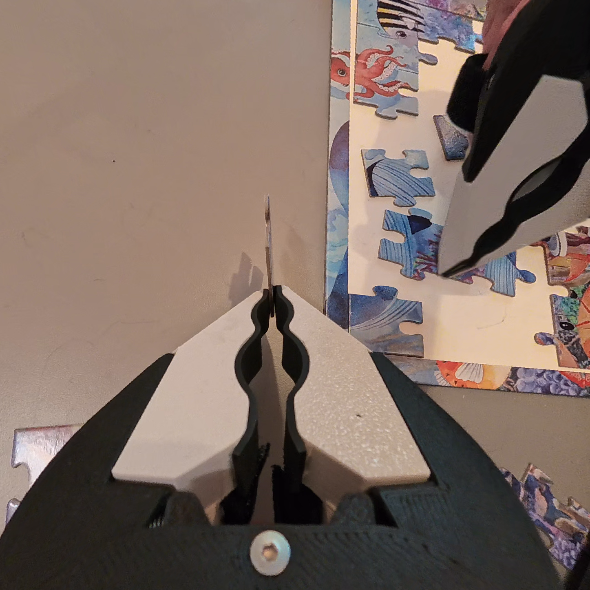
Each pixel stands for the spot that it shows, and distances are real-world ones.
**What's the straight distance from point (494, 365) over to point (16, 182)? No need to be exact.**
29 cm.

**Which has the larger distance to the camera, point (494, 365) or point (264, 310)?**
Point (494, 365).

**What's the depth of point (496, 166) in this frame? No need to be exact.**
15 cm.

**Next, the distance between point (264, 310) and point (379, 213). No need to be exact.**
13 cm.

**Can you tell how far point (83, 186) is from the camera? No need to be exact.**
18 cm.

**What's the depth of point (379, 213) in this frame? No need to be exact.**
22 cm.

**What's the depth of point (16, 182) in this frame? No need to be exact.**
17 cm.

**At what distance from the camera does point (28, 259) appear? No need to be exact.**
16 cm.

